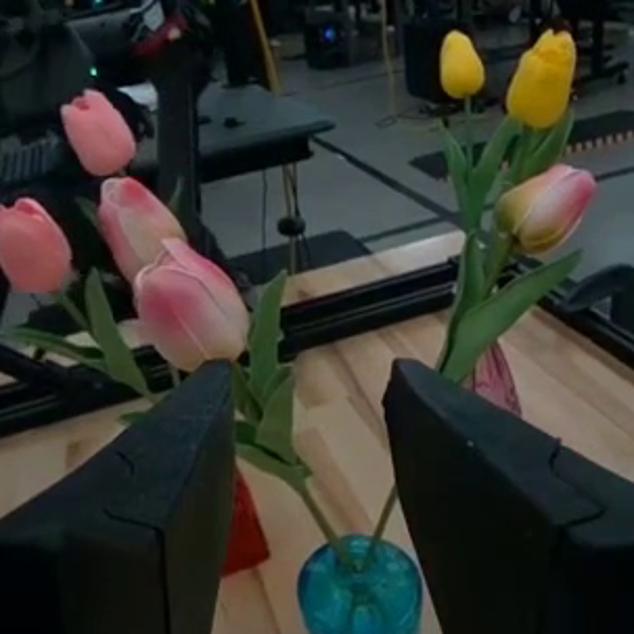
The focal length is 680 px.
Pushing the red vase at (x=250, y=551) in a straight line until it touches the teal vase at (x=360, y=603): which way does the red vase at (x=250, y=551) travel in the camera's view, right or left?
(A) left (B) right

(B)

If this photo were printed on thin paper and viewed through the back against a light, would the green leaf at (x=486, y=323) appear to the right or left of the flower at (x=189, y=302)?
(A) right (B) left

(B)

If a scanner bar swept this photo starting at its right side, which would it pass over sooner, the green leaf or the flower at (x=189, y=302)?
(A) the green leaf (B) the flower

(A)

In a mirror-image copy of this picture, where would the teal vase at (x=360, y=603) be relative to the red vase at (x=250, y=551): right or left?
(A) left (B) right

(A)

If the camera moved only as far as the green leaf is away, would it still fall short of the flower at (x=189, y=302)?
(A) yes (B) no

(B)

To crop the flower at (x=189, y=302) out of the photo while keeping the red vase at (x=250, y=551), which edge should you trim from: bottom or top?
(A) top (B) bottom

(A)

